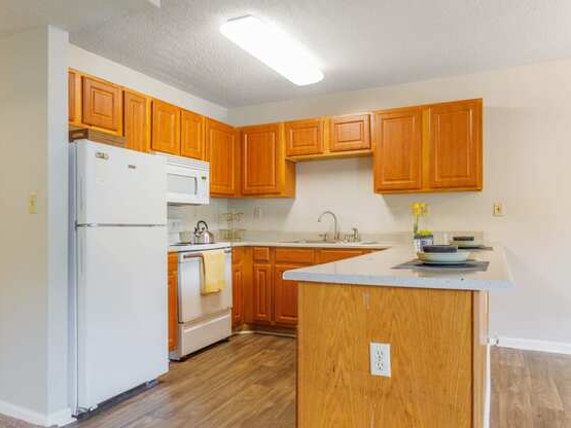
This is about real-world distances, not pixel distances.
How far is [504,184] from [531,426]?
2.11 metres

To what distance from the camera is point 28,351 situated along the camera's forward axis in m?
2.34

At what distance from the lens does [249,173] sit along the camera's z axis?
178 inches

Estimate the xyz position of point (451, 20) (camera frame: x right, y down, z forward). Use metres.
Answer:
(1.05, -1.23, 2.85)

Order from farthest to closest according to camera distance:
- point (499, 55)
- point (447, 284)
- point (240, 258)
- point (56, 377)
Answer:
point (240, 258) → point (499, 55) → point (56, 377) → point (447, 284)

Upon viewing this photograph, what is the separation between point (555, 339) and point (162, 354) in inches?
122

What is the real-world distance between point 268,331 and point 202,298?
0.95m

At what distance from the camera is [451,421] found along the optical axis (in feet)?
4.49

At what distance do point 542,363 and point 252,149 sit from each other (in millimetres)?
3084

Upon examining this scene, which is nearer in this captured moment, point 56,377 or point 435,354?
point 435,354

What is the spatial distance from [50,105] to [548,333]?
399cm

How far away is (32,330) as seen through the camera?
2333 mm

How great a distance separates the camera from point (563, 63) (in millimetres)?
3678

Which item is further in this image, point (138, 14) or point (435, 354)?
point (138, 14)

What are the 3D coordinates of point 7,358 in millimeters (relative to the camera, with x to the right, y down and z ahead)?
(-1564, 814, 2414)

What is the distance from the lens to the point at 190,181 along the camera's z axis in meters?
3.83

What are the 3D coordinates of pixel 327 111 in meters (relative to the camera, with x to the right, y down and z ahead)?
(0.42, -1.04, 4.50)

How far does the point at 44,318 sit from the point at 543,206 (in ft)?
12.3

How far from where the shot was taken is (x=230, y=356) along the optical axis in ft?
11.4

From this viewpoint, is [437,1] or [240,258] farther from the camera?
[240,258]

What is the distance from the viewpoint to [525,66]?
3.77 metres

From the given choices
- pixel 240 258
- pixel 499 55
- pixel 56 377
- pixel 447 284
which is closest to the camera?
pixel 447 284

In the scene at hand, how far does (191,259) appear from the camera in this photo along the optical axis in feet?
11.4
